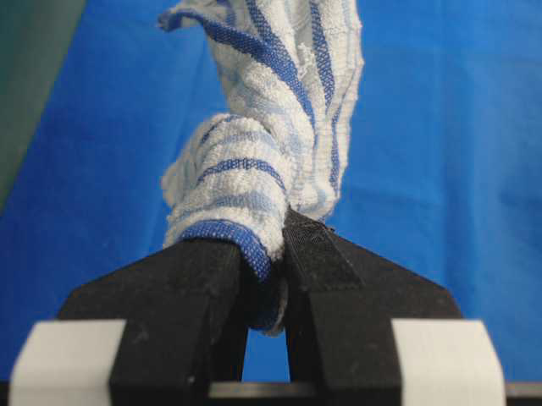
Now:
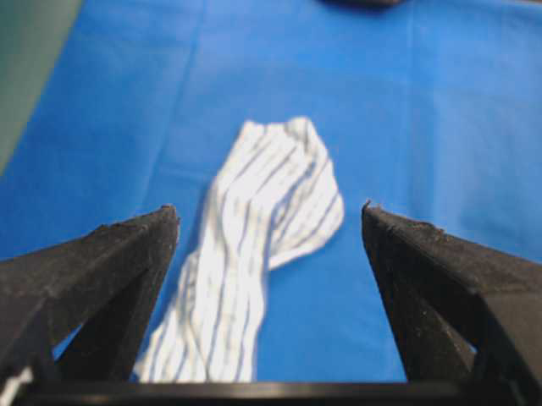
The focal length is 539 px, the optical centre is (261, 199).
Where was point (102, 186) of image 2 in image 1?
[118, 178]
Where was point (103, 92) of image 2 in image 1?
[117, 80]
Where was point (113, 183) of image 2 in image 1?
[129, 174]
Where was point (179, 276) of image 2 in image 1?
hidden
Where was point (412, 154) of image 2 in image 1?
[446, 128]
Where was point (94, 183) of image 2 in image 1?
[110, 175]
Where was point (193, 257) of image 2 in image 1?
hidden
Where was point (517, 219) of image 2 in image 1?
out of view
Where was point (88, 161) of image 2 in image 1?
[103, 153]
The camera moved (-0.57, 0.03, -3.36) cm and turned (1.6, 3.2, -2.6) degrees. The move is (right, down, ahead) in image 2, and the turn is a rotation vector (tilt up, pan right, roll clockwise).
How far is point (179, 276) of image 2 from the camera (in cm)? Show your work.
In image 1: hidden, so can't triangulate
Depth ≈ 53.6 cm
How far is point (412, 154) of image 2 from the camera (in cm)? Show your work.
In image 1: (446, 128)
Lens distortion: small
Corrected for the turn = (446, 128) rotated by (-1.6, -3.2, 2.6) degrees = (415, 152)
Parallax in x = 415 - 412 = 3 px, too small to triangulate
Depth ≈ 62.2 cm
